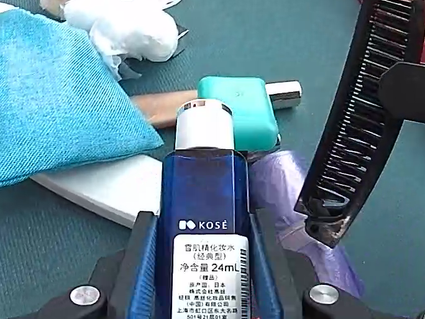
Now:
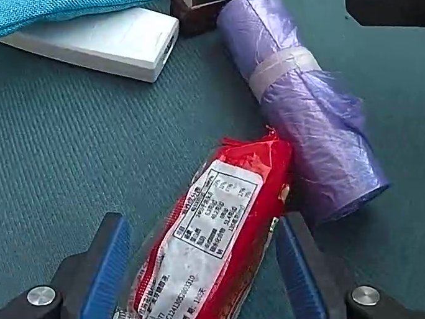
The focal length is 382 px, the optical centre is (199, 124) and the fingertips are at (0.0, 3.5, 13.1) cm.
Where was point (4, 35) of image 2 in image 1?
[10, 183]
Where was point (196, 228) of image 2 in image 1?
out of view
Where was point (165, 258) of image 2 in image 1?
out of view
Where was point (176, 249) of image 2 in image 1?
out of view
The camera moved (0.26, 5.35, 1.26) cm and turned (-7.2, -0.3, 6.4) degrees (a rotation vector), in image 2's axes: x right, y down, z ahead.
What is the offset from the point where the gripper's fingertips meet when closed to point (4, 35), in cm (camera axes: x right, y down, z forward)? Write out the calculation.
Match in image 1: (10, 183)
Lens distortion: too large to triangulate
Depth by eye ≈ 14.4 cm
Right of the camera ≈ -8.3 cm
Down from the camera ≈ -3.8 cm
Offset = (right, down, depth) − fingertips = (-8.3, -3.8, 14.4) − (0.0, 3.5, 13.1) = (-8.3, -7.3, 1.3) cm
Between the fingers? no
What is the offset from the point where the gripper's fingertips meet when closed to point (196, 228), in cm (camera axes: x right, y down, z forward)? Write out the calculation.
Match in image 1: out of view, so can't triangulate
Depth by eye ≈ 11.5 cm
Right of the camera = (x − centre x) × depth ÷ focal length = (196 − 199) × 11.5 ÷ 382 = -0.1 cm
Down from the camera = (y − centre y) × depth ÷ focal length = (228 − 124) × 11.5 ÷ 382 = 3.1 cm
Offset = (right, down, depth) − fingertips = (-0.1, 3.1, 11.5) − (0.0, 3.5, 13.1) = (-0.1, -0.4, -1.6) cm
Between the fingers? yes
